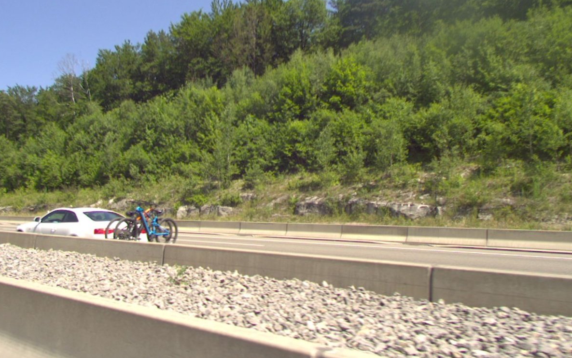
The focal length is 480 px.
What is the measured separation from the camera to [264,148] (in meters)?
42.9

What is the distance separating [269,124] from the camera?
46502mm

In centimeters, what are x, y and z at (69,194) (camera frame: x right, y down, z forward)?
(-2432, 168, 5139)

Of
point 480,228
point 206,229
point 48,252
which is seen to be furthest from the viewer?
point 480,228

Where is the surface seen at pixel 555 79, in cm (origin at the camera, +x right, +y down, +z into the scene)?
(1633, -586, 3231)

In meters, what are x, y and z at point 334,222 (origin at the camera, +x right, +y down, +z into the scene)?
(3.05, 2.78, 32.27)

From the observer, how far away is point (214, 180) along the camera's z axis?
146 feet

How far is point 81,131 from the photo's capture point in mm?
60904

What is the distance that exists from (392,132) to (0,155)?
62.9m

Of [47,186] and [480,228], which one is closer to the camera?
[480,228]

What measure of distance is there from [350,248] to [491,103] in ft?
65.8

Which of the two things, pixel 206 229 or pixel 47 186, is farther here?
pixel 47 186

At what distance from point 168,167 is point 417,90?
24.6 metres

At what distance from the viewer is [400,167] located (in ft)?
110

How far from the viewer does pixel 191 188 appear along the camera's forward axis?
40.8 meters

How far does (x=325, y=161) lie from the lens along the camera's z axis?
3510cm

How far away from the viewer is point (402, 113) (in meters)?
37.8

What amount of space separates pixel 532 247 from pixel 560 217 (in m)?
5.17

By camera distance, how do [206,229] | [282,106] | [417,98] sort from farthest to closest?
[282,106], [417,98], [206,229]

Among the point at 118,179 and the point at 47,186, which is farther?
the point at 47,186

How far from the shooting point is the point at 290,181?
1536 inches

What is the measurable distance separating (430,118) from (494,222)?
33.1 feet

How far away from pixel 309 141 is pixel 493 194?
51.1ft
